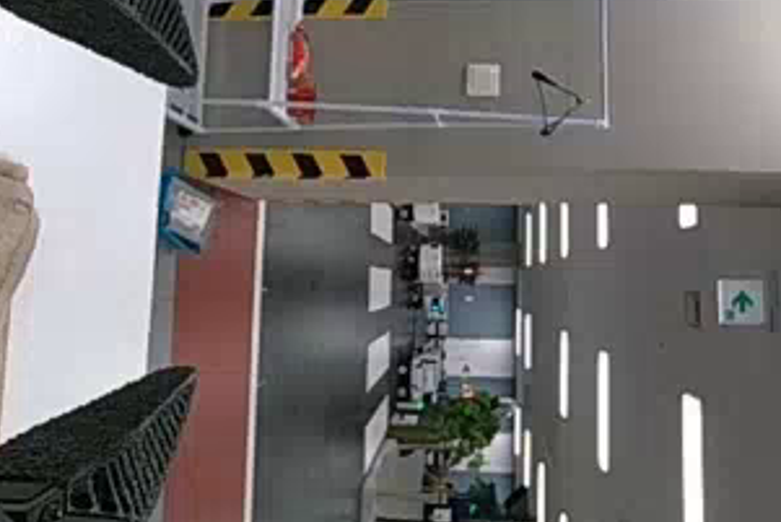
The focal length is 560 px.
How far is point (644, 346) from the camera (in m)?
4.918
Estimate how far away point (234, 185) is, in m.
2.448
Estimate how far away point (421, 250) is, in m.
10.646
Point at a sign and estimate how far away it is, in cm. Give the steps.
Pixel: (740, 292)
Endpoints: (742, 279), (742, 325)
Size in the image = 325 − 279 = 46 px
True size ≈ 23.7 cm
Distance from the camera = focal length × true size ÷ size in the image = 560 × 23.7 ÷ 46 = 288.5 cm
